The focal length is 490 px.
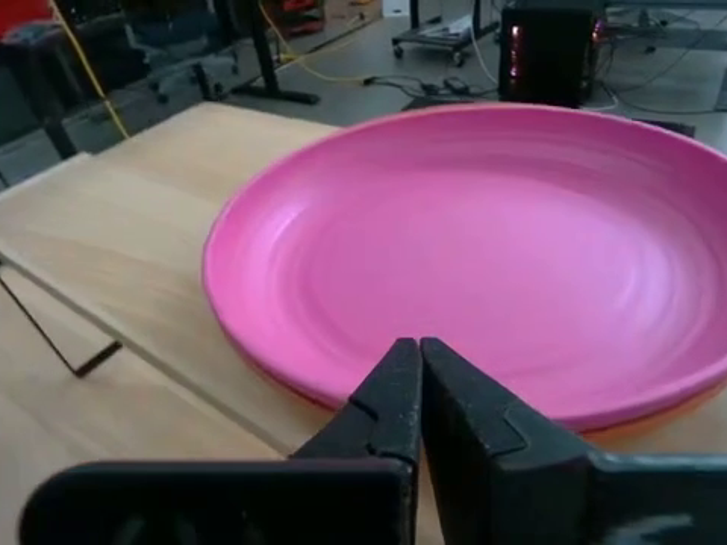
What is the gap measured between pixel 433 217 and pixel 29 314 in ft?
1.39

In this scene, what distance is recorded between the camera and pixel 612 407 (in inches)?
4.57

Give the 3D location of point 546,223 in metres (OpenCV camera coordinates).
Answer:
(0.079, -0.021, 0.210)

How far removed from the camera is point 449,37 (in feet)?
10.50

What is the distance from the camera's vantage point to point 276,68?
369.1 cm

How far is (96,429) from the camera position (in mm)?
353

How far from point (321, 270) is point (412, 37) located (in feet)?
11.78

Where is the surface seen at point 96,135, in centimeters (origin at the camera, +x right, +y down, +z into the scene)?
(-166.0, -85.2, 307.8)

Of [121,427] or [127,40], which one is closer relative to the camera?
[121,427]

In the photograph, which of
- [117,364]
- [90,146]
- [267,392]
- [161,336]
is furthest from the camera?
[90,146]

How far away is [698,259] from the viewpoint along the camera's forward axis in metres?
0.17

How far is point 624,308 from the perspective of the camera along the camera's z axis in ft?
0.57

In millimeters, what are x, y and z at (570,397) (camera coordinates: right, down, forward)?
(63, 38, 148)

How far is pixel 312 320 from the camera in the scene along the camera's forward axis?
0.19 m

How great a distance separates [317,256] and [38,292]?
0.41 metres

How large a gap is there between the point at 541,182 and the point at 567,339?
0.285 feet

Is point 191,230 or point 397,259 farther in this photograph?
point 191,230

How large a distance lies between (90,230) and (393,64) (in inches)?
136.37

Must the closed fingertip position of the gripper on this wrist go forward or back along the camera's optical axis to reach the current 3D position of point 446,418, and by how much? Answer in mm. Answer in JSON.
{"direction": "back", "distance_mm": 28}

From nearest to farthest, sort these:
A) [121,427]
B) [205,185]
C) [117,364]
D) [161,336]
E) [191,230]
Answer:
1. [161,336]
2. [191,230]
3. [205,185]
4. [121,427]
5. [117,364]

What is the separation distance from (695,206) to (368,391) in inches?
6.69

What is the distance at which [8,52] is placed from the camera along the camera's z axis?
6.491 ft

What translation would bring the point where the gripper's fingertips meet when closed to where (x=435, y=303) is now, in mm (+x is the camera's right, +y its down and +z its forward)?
(15, -7, 83)

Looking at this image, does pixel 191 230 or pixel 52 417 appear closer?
pixel 191 230

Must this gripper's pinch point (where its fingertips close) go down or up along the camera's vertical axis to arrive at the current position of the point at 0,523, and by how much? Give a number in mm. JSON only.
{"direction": "down", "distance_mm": 136}

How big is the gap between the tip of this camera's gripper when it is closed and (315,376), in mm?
63

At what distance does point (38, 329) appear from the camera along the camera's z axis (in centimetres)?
43.7
